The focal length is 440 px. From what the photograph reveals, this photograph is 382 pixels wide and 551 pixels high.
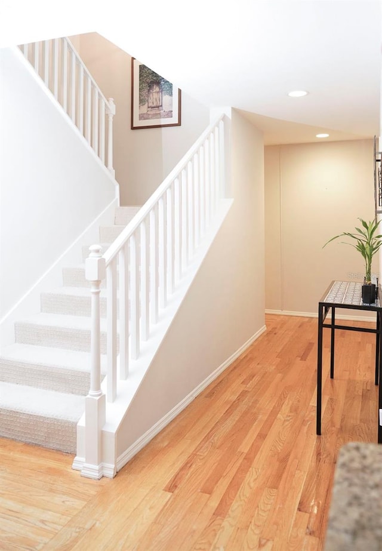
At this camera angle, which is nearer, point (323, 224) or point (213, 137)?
point (213, 137)

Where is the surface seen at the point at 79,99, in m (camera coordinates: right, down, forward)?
(-1.03, -1.61, 4.04)

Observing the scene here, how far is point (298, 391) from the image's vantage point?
337 centimetres

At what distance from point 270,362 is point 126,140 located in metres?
3.11

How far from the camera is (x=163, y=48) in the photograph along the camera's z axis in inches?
101

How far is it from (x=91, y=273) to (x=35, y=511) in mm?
1074

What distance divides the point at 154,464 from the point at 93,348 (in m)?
0.70

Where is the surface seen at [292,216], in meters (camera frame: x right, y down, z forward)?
(1.39, -0.80, 6.00)

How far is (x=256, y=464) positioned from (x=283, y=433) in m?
0.42

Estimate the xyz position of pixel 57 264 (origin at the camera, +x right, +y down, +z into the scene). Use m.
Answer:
(-1.10, -0.09, 3.64)

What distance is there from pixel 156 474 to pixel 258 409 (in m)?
1.05

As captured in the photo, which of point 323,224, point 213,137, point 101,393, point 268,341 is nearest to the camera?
point 101,393

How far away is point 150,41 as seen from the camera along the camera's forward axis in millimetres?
2467

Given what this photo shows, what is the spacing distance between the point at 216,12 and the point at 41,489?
242 cm

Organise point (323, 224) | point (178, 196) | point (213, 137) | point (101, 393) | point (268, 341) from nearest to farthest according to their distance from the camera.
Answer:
point (101, 393) → point (178, 196) → point (213, 137) → point (268, 341) → point (323, 224)

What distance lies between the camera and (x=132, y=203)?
17.6 ft

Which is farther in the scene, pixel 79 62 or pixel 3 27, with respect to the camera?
pixel 79 62

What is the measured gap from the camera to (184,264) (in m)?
3.20

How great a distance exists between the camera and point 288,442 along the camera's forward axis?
8.41 feet

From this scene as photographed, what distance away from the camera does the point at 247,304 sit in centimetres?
458

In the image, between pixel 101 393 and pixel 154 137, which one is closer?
pixel 101 393

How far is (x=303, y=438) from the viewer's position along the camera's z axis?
2.61 meters

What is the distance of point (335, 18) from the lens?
86.0 inches
